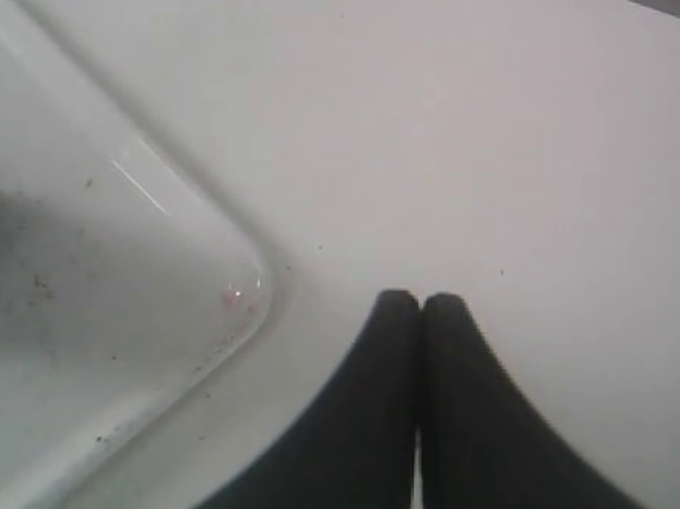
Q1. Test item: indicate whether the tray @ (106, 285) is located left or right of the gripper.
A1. Left

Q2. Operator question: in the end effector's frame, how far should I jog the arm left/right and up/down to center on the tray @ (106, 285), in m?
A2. Left 0.132 m, down 0.096 m

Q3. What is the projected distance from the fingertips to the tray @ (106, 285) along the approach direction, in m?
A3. 0.187 m

